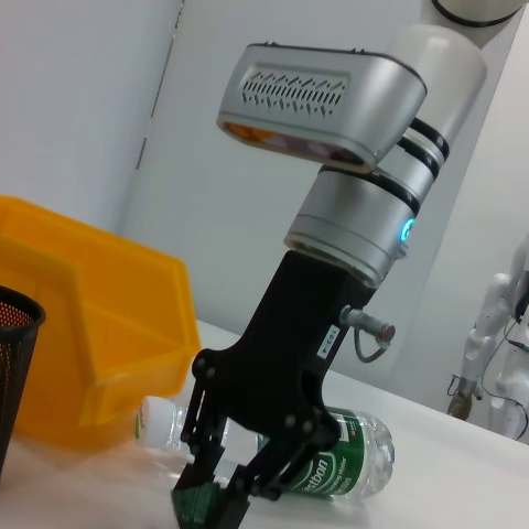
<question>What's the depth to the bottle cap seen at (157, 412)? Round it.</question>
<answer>It's about 17 inches away.</answer>
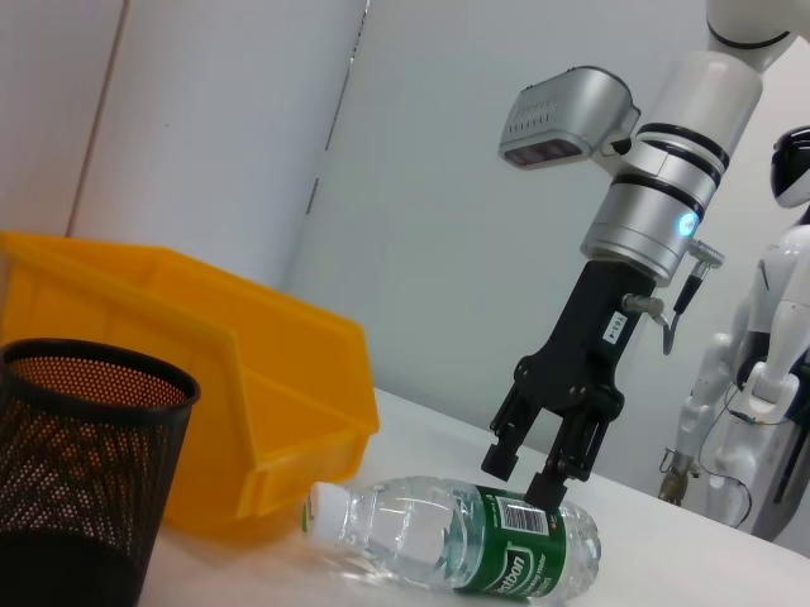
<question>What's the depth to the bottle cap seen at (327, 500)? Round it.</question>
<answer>It's about 17 inches away.</answer>
